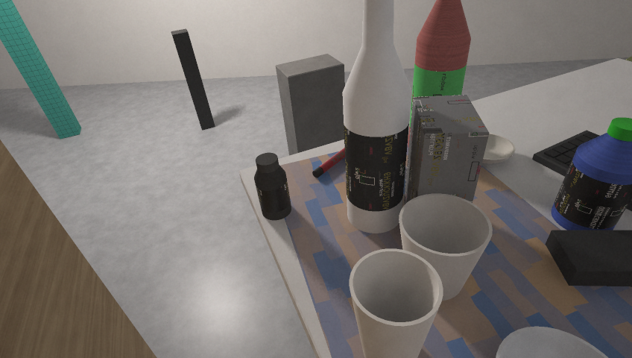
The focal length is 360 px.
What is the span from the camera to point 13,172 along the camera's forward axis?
477mm

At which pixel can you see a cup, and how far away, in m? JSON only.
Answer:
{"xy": [446, 234], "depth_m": 0.415}

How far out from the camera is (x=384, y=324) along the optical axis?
26.2 cm

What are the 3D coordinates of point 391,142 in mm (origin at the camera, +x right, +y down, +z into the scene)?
(84, -41, 395)

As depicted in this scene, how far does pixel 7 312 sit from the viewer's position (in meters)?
0.379

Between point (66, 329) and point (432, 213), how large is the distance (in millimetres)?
506

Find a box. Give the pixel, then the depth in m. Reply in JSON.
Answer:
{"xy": [444, 147], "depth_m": 0.364}

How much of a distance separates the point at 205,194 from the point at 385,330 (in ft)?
5.887

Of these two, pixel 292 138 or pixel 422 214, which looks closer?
pixel 422 214

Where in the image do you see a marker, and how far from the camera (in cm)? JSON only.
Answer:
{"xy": [329, 163], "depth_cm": 59.6}

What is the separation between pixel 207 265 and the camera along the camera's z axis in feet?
5.051

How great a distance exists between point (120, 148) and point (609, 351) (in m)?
2.655

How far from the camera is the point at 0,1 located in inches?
82.03

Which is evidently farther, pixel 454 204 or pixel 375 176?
pixel 375 176

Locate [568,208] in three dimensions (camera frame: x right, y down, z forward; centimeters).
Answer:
(31.6, 3.7, 44.6)

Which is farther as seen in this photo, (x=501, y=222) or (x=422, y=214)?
(x=501, y=222)

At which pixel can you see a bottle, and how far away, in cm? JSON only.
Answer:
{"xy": [272, 187], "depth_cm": 47.9}

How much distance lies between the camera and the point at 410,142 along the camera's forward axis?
0.454 meters

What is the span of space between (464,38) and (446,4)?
0.173ft

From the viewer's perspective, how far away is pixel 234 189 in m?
1.949

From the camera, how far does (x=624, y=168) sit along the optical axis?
38.6 cm
